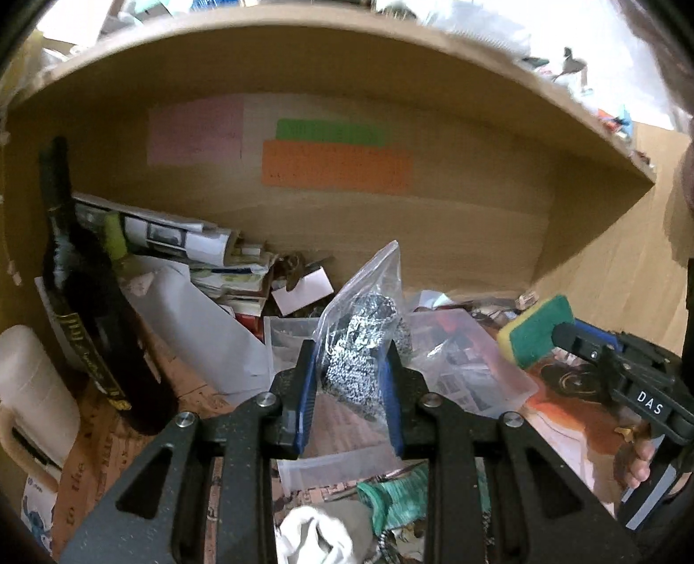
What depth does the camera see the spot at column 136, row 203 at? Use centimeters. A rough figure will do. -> 30 cm from the camera.
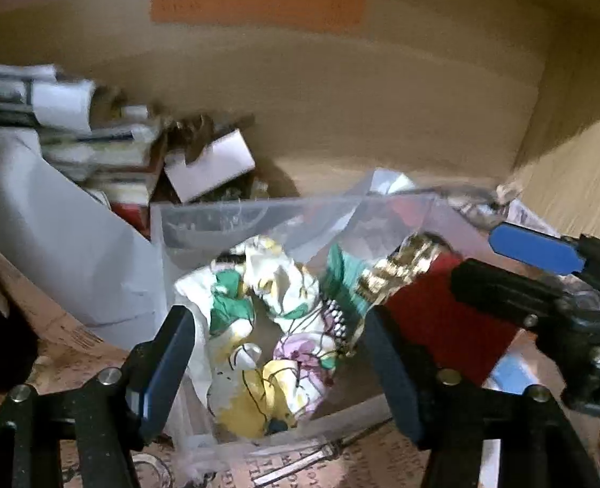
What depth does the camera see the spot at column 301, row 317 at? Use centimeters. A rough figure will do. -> 15 cm from the camera.
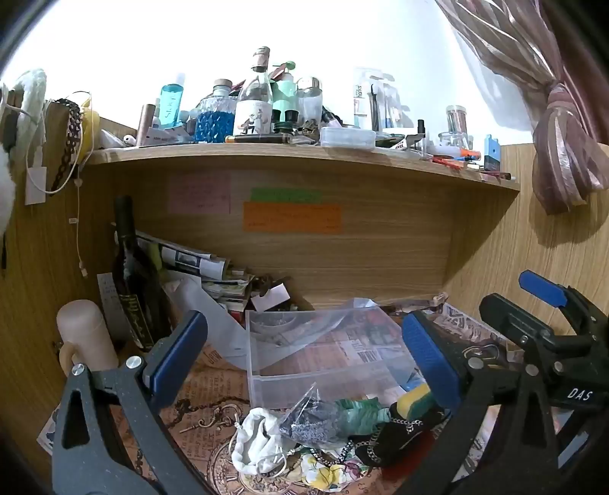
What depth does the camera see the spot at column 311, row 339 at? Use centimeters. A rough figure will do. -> 44 cm from the camera.
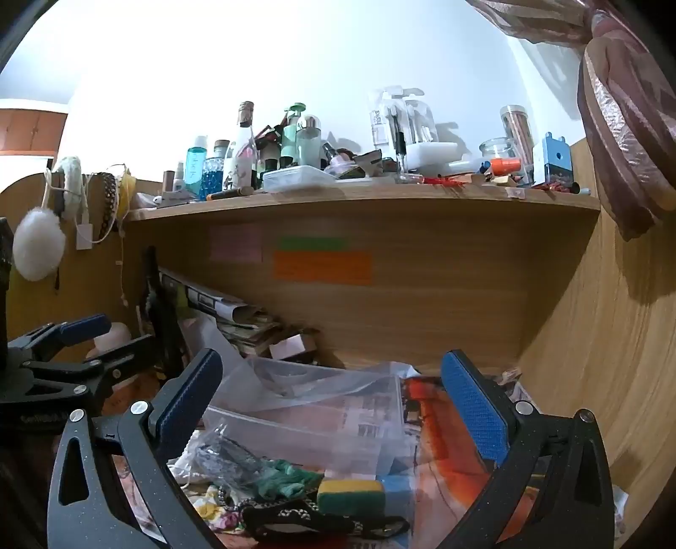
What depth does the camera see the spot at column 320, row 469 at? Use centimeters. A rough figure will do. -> 27 cm from the camera.
